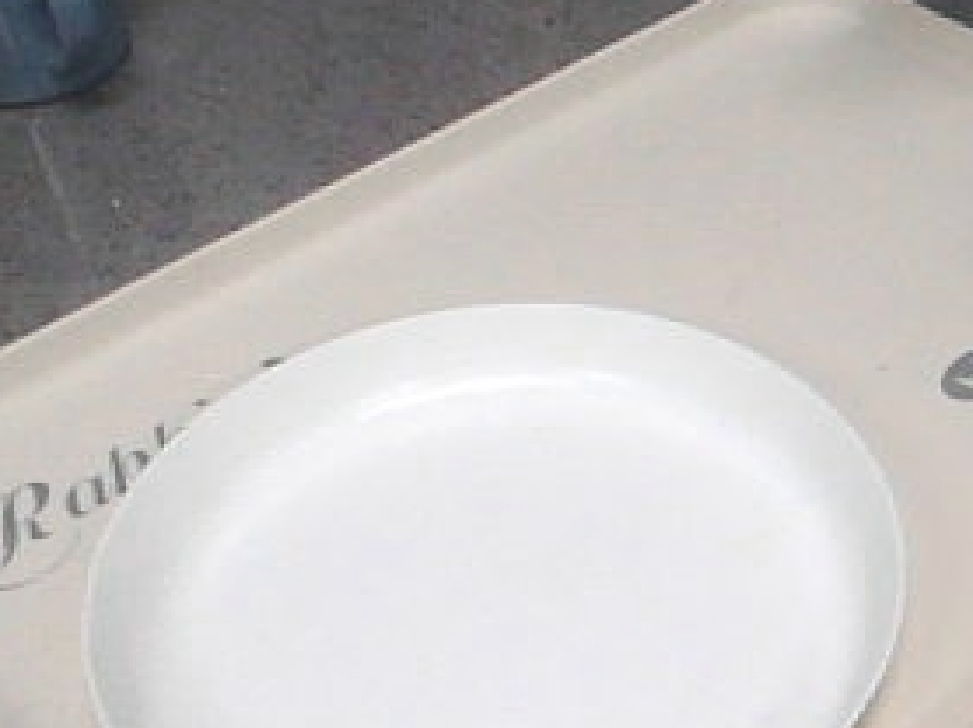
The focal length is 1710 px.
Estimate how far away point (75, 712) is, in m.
0.386
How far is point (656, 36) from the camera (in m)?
0.562
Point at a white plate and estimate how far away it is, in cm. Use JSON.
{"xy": [481, 617], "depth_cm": 39.9}
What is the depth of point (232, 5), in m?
0.607
